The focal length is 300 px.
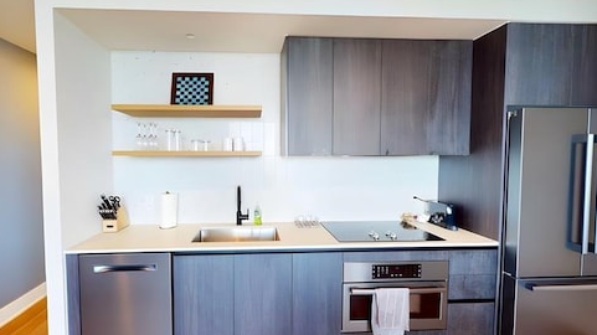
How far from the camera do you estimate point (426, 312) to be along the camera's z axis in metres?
2.19

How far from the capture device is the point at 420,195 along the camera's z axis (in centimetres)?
287

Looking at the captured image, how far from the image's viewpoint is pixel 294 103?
7.43 feet

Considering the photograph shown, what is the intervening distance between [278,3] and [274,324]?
205 cm

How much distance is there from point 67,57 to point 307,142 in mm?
1702

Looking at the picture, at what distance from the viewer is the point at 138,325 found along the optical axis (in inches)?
72.3

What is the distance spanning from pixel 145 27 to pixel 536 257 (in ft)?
9.80

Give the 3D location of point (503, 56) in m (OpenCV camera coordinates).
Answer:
(1.34, -0.74, 2.18)

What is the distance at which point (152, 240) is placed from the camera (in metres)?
2.02

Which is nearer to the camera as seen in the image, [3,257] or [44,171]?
[44,171]

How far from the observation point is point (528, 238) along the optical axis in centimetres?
214

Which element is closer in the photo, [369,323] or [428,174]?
[369,323]

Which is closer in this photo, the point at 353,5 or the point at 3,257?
the point at 353,5

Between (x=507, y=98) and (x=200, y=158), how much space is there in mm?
2274

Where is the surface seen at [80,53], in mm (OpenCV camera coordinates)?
(-1522, -789, 1932)

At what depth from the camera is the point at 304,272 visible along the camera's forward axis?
2.03 meters

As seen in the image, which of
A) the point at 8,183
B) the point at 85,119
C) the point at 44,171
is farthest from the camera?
the point at 8,183

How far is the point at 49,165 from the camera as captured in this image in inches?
65.7

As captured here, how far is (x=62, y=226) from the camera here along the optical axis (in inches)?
67.4

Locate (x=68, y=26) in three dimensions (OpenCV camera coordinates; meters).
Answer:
(-1.49, -0.91, 1.80)

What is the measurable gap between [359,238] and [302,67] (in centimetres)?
131

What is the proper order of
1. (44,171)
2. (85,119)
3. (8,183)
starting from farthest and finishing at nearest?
(8,183) → (85,119) → (44,171)

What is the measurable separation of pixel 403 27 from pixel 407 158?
1122mm
